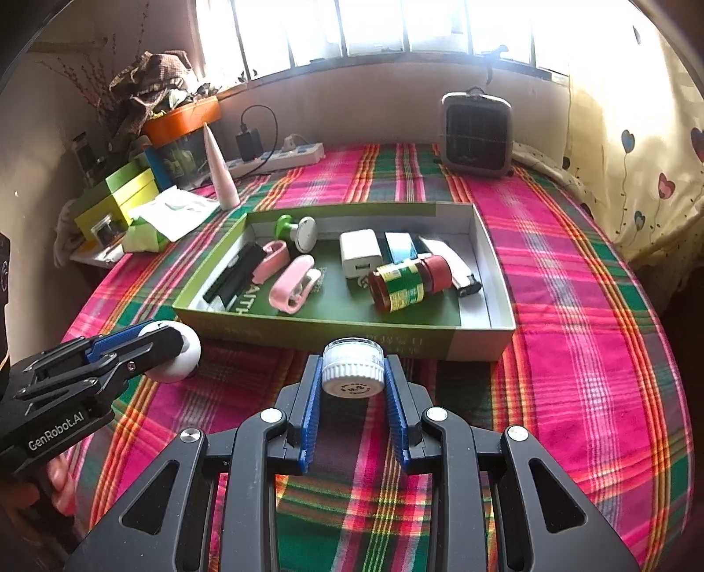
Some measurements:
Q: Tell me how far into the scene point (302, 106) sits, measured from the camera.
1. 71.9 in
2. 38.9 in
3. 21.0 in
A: 3
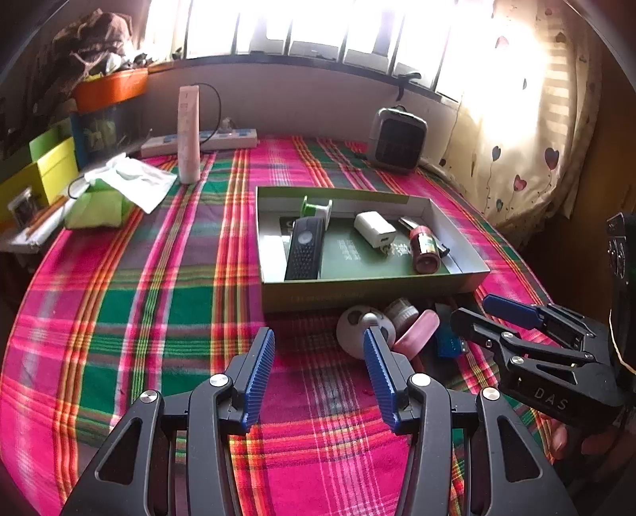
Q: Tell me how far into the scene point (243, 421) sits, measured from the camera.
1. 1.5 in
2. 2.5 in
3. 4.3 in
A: 2
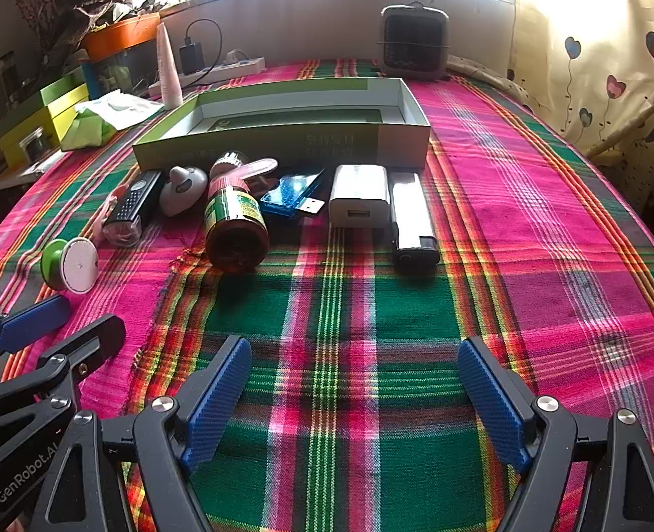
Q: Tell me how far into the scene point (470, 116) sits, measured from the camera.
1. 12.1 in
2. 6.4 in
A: 1
